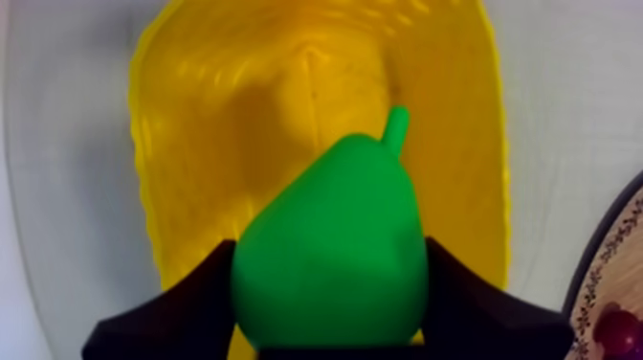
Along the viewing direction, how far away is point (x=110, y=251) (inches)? approximately 11.7 inches
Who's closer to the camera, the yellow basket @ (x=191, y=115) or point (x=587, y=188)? the yellow basket @ (x=191, y=115)
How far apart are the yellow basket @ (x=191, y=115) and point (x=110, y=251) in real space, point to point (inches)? approximately 6.8 inches
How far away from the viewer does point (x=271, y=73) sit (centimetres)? approximately 26.7 centimetres
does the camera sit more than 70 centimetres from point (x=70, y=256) no
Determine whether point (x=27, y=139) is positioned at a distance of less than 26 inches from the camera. yes
